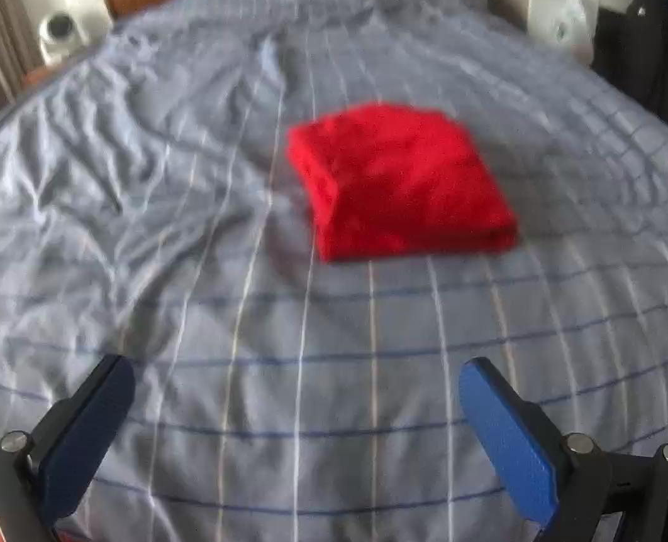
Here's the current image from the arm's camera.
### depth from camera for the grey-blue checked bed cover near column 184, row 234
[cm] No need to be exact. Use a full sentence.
Measured from the camera, the grey-blue checked bed cover near column 184, row 234 is 35 centimeters away.

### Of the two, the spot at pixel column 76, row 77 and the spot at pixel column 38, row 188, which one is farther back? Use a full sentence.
Between the spot at pixel column 76, row 77 and the spot at pixel column 38, row 188, the greater distance from the camera belongs to the spot at pixel column 76, row 77.

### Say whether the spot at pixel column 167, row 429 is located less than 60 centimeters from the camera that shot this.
Yes.

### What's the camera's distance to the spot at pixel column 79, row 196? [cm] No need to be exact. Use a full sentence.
Relative to the camera, the spot at pixel column 79, row 196 sits at a depth of 41 centimeters.

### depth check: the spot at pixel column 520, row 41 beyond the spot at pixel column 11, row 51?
No.

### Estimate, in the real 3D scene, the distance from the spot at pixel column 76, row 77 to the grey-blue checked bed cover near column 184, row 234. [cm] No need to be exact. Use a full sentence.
A string stretched from the spot at pixel column 76, row 77 to the grey-blue checked bed cover near column 184, row 234 would measure 85 centimeters.

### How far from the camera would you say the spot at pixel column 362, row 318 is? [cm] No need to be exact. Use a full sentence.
Seen from the camera, the spot at pixel column 362, row 318 lies at a depth of 28 centimeters.

